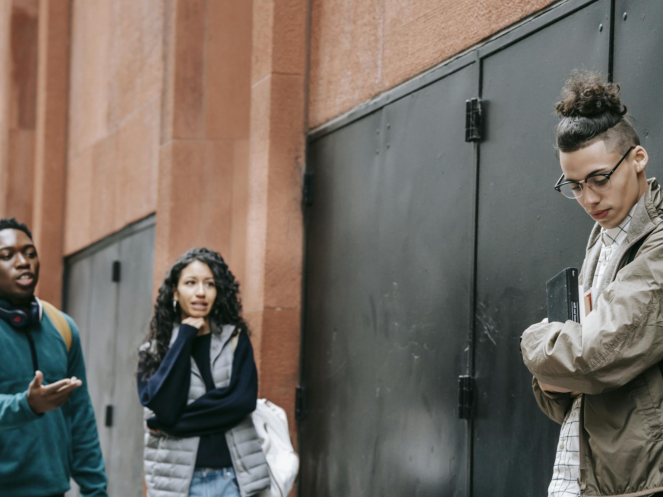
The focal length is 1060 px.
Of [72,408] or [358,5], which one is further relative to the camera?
[358,5]

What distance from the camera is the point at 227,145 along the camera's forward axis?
350 inches

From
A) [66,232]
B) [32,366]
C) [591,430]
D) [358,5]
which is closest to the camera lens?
[591,430]

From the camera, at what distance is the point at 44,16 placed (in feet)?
43.7

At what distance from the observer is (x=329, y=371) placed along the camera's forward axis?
6682 millimetres

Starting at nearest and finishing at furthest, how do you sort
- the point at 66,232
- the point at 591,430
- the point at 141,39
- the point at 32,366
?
the point at 591,430 → the point at 32,366 → the point at 141,39 → the point at 66,232

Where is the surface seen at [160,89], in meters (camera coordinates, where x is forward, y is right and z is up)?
(9.26, -1.49, 1.39)

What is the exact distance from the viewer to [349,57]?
669cm

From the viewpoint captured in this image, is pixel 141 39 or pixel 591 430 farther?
pixel 141 39

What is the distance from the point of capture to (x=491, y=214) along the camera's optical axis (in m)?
4.89

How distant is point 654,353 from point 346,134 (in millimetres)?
4090

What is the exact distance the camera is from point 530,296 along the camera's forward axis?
4.53 metres

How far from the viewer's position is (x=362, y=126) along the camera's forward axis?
21.0ft

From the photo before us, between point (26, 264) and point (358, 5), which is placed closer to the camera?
point (26, 264)

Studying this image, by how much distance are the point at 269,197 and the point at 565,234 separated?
316 centimetres

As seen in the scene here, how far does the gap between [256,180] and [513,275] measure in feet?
9.87

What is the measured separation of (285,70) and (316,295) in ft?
5.15

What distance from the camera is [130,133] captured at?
10373 millimetres

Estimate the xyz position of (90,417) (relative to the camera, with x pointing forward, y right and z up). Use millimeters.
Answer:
(5363, -1220, -853)

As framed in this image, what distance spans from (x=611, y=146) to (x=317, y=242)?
4.11 m

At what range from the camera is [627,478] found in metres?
2.79

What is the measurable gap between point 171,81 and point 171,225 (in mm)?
1220

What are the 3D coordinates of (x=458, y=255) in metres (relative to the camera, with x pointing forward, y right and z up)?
(5.18, 0.62, -0.03)
